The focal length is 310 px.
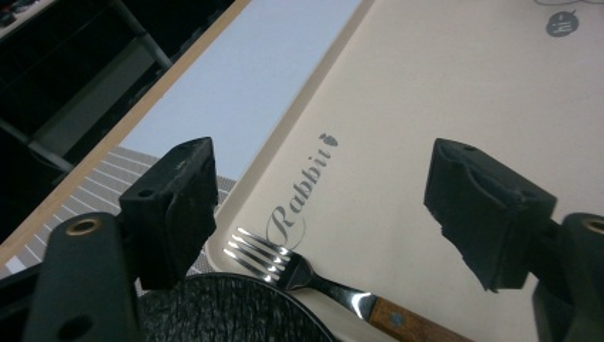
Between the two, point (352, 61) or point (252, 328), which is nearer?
point (252, 328)

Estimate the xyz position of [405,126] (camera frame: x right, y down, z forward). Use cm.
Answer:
(7.6, -3.3, 22.8)

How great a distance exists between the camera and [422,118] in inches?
8.89

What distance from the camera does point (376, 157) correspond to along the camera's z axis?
0.220 m

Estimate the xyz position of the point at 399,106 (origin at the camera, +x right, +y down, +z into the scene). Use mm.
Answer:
(77, -51, 243)

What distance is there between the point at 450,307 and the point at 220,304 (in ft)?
0.403

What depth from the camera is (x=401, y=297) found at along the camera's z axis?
16.0 centimetres

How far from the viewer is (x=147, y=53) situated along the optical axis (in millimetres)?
1612

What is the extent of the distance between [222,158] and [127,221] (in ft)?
0.725

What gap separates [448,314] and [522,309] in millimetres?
31

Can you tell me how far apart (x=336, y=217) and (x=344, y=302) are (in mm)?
58

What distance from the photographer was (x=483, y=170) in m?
0.084

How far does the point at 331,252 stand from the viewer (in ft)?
0.621

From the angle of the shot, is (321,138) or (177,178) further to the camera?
(321,138)

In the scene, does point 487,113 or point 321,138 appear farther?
point 321,138

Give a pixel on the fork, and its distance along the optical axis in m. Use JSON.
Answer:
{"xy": [314, 281], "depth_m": 0.180}

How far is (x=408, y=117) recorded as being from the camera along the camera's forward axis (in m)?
0.232

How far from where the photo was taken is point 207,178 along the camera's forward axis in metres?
0.096
